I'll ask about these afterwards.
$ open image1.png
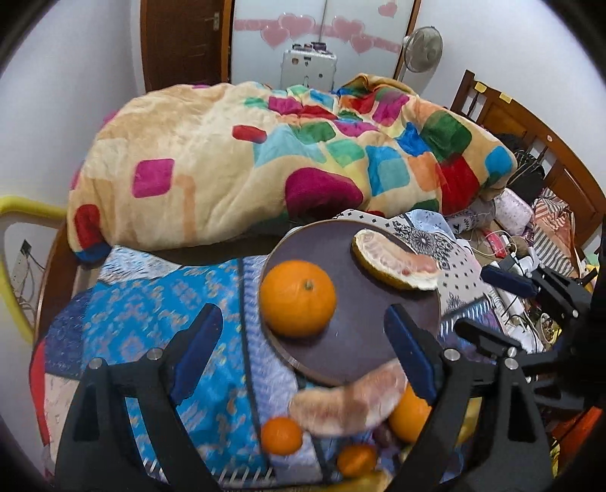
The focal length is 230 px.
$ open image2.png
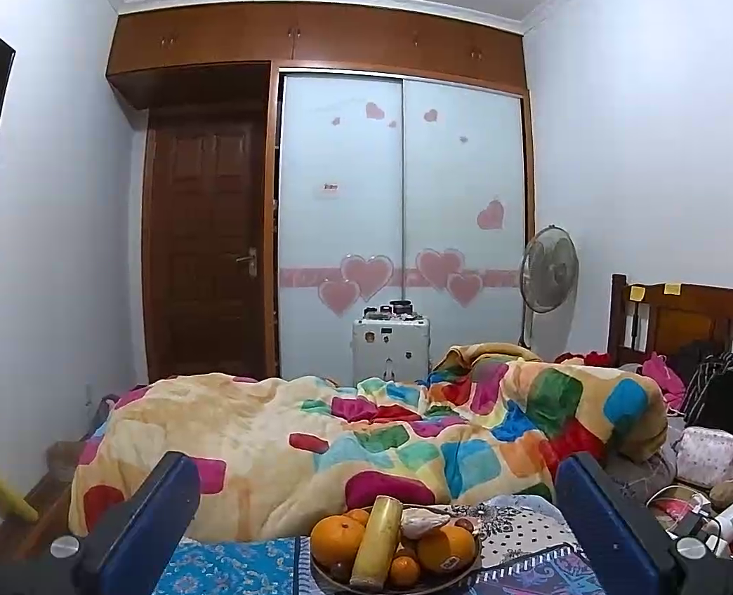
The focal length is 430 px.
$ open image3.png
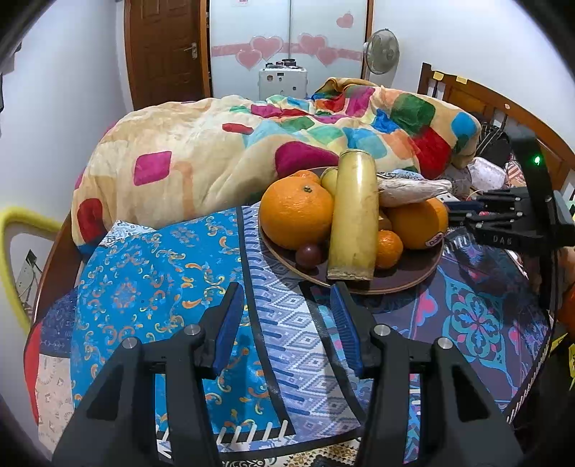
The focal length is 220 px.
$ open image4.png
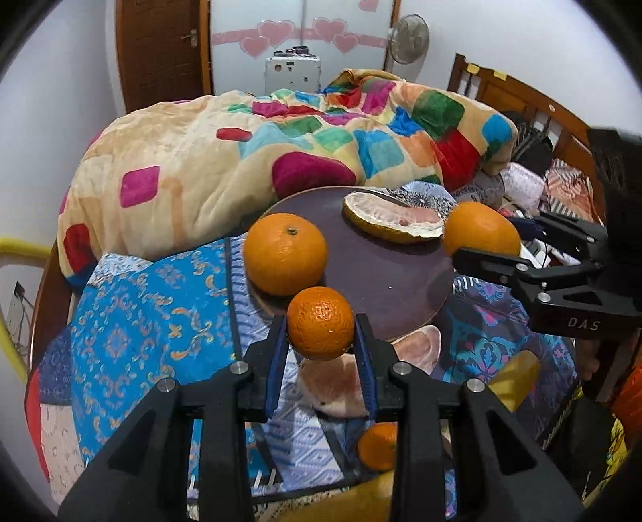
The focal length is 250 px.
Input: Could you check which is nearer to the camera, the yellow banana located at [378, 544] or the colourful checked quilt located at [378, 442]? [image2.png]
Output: The yellow banana sits closer.
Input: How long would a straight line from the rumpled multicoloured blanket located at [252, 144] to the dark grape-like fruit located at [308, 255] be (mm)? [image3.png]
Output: Best guess: 325 millimetres.
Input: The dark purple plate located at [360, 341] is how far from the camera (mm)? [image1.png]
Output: About 208 millimetres from the camera.
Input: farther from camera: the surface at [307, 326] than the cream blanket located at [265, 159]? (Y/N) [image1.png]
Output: N
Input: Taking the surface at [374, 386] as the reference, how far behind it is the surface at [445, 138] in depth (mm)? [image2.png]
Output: The surface at [445, 138] sits 1023 millimetres further back.
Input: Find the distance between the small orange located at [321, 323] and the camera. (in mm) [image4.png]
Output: Approximately 105 millimetres.
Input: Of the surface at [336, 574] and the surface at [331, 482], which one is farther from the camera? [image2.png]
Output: The surface at [331, 482], I'd say.
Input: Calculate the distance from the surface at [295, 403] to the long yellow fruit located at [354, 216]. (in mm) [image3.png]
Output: It comes to 131 millimetres.
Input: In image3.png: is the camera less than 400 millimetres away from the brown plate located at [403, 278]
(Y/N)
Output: Y
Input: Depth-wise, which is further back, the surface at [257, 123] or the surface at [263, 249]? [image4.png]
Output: The surface at [257, 123] lies farther out.
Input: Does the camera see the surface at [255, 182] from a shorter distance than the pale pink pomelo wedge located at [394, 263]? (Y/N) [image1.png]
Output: N
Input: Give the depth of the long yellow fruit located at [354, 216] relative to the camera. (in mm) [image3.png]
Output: I'd say 149 millimetres.
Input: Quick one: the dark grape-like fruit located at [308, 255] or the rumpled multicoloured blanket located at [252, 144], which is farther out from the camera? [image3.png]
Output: The rumpled multicoloured blanket is the more distant one.
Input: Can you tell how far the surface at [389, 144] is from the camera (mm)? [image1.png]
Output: 550 millimetres or so.
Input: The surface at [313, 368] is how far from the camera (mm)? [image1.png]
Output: Around 177 millimetres.
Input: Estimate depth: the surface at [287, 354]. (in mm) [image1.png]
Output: It's 181 millimetres away.
